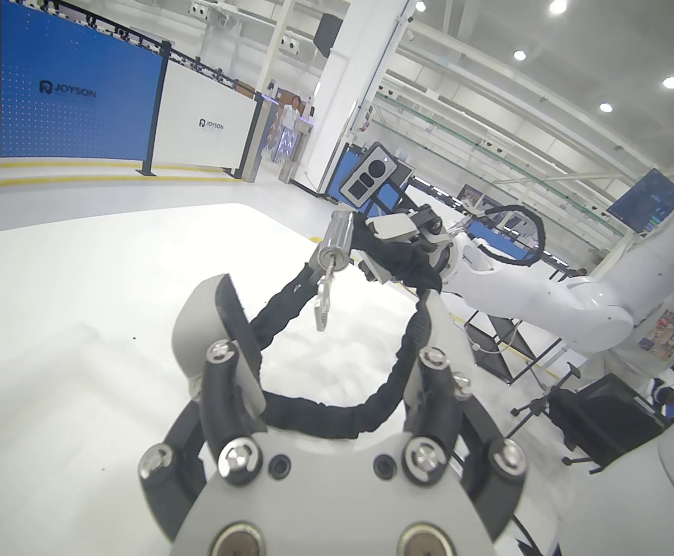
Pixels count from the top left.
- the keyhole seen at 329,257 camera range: 14 centimetres
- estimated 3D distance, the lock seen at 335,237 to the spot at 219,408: 10 centimetres
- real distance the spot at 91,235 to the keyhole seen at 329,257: 41 centimetres
